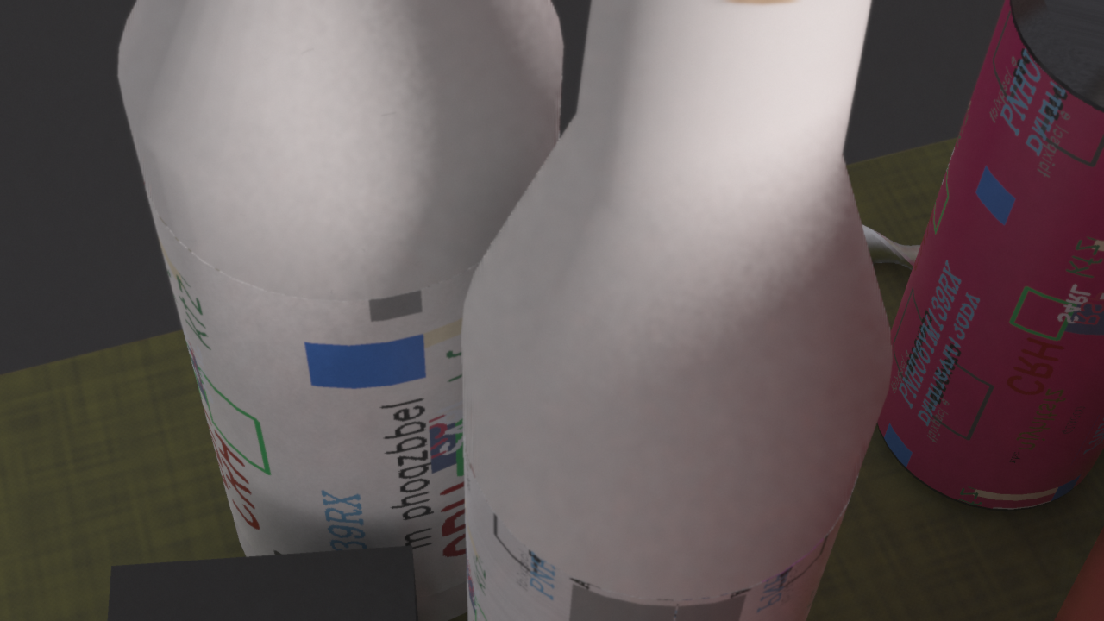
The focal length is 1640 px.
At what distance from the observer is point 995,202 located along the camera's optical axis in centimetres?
29.9

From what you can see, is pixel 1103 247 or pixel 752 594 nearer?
pixel 752 594

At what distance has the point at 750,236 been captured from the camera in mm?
186

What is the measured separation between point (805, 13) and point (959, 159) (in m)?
0.159

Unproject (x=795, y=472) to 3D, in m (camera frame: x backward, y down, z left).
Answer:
(-0.211, 0.021, -0.031)

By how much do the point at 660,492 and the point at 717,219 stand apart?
0.137 ft

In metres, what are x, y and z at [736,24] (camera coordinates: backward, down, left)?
(-0.161, -0.028, -0.018)

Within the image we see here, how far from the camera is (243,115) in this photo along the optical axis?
230 mm

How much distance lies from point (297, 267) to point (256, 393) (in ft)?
0.138

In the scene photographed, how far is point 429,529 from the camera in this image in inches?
12.40

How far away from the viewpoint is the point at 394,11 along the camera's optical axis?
224mm

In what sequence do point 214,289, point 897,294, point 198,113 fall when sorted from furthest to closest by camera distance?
point 897,294 → point 214,289 → point 198,113

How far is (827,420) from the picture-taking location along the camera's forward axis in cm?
20.9

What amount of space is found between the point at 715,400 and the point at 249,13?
83 mm

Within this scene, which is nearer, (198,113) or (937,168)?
(198,113)

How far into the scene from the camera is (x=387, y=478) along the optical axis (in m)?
0.296

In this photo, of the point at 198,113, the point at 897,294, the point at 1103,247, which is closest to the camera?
the point at 198,113

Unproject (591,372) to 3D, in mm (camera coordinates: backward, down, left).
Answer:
(-202, 8, -5)

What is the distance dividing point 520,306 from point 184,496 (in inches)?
7.16

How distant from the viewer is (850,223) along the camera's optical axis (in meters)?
0.201

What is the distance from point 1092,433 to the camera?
0.344m

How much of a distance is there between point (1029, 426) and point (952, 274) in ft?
0.131

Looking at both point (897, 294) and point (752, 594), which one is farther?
point (897, 294)
